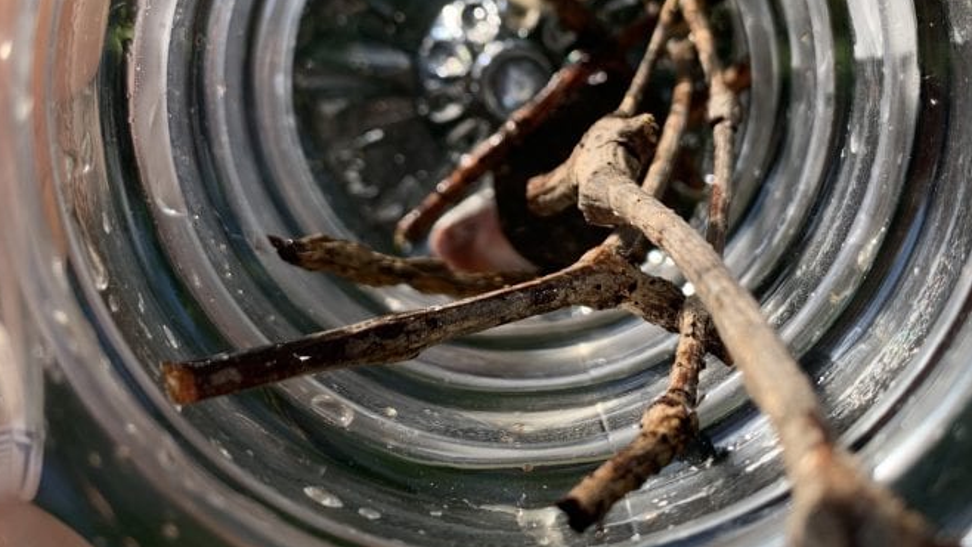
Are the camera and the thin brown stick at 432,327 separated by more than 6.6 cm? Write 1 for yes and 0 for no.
1

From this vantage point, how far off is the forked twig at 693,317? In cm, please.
13.9 cm

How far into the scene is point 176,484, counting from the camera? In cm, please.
13.0 cm

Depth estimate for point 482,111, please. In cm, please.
20.2 cm

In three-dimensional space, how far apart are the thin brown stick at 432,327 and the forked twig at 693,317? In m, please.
0.023 m

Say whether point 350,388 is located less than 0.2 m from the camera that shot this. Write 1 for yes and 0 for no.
1

